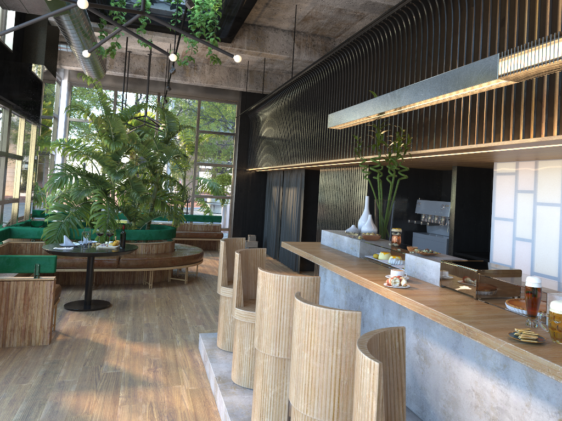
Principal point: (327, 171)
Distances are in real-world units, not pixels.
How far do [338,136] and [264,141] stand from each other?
4538mm

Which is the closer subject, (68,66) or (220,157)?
(68,66)

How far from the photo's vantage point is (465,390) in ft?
9.29

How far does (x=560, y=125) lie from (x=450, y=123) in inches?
48.0

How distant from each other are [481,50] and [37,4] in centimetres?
433

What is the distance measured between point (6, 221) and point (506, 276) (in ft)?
23.6

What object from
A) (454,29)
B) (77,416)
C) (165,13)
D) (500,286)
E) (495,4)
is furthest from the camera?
(165,13)

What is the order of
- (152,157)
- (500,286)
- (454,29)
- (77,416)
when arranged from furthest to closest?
(152,157) > (454,29) > (77,416) > (500,286)

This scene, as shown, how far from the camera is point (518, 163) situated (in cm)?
484

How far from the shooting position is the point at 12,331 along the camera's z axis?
457 cm

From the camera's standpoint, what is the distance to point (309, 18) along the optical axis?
8020 mm

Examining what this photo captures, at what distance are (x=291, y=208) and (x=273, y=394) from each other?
7.20 meters

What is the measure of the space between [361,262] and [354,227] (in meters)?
0.63

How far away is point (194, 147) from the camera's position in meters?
12.2

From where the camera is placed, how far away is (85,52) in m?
3.98

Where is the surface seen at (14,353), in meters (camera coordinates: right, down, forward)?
(-2.83, 1.65, 4.41)

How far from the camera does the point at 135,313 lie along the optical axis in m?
5.96

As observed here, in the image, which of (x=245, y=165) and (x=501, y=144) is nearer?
(x=501, y=144)

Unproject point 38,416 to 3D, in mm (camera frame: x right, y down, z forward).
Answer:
(-1941, 1650, 3273)

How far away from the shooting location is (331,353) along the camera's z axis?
2094 millimetres

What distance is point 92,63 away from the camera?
8106mm

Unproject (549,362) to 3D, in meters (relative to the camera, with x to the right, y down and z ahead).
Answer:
(0.81, 0.70, 1.78)

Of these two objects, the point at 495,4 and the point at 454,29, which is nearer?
the point at 495,4
